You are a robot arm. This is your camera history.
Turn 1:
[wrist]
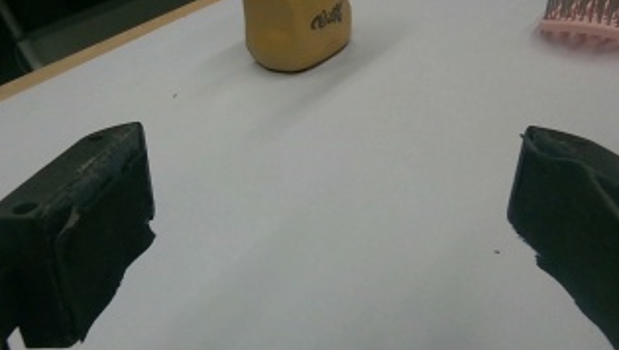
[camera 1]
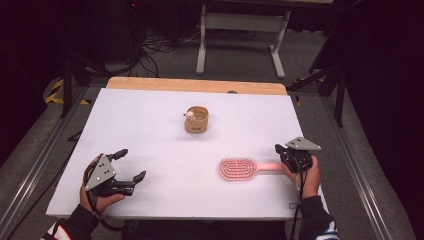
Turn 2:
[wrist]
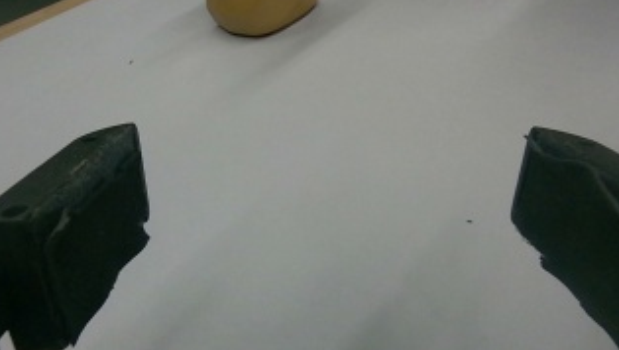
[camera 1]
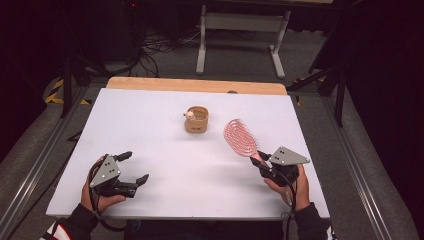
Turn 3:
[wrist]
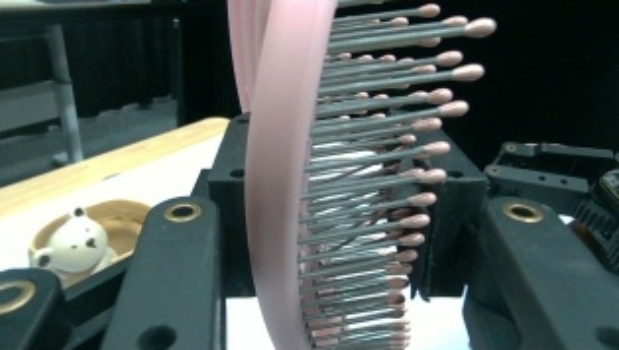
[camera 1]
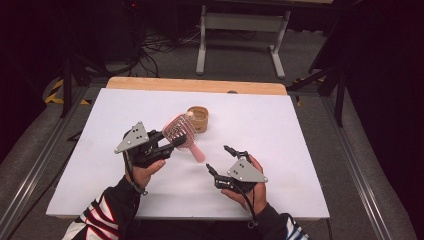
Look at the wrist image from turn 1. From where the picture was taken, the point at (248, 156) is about 247mm away.
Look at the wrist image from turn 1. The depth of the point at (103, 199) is 79mm.
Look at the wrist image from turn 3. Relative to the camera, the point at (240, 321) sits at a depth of 301mm.
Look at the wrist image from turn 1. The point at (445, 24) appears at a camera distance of 341mm.
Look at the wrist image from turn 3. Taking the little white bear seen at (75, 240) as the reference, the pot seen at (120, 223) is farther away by 77mm.
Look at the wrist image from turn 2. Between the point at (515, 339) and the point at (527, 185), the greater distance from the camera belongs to the point at (515, 339).
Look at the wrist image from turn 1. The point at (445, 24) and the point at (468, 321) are 260mm apart.
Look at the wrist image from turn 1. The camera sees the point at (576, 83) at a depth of 253mm.
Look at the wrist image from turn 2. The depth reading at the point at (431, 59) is 251mm.
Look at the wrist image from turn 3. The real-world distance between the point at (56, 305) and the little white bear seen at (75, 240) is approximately 169mm.
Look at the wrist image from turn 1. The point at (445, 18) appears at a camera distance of 349mm.
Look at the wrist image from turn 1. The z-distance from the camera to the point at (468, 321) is 154mm.
